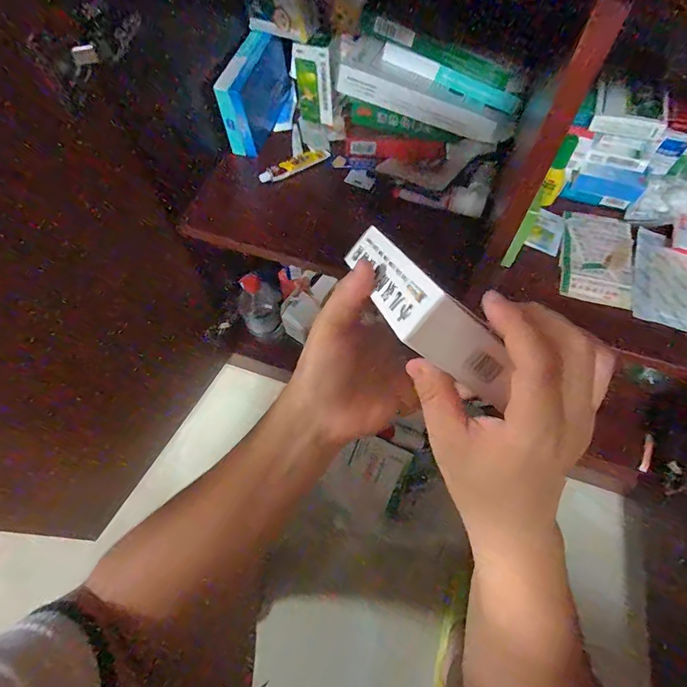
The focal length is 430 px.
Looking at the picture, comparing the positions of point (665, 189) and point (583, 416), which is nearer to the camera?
point (583, 416)

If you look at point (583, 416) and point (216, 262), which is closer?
point (583, 416)

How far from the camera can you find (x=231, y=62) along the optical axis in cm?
55.8

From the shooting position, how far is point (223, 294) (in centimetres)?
73.7

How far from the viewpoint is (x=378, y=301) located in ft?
0.824

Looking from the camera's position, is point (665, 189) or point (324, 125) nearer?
point (665, 189)

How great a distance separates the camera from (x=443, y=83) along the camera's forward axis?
1.726ft

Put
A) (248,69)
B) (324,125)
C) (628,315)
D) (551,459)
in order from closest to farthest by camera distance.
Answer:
(551,459), (628,315), (248,69), (324,125)

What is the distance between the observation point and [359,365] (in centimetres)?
27.5

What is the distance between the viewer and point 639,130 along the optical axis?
498 millimetres

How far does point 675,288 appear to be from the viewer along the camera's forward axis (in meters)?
0.510

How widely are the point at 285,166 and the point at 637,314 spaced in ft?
1.593

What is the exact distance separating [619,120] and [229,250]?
0.554 metres

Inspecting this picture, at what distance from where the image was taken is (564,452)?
0.197m

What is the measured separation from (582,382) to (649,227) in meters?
0.479

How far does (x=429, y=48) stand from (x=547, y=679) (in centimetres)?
60.3

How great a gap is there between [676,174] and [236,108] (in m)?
0.596

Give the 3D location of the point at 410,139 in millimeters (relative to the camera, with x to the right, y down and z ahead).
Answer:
(89, -272, 570)

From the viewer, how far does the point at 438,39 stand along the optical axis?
505 millimetres

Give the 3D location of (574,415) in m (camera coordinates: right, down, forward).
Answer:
(0.105, 0.032, 0.194)

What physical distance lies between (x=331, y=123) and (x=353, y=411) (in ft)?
1.711

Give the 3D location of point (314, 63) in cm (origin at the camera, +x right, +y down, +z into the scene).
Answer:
(-3.9, -38.0, 58.1)

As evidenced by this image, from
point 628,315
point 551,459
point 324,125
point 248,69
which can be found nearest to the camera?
point 551,459
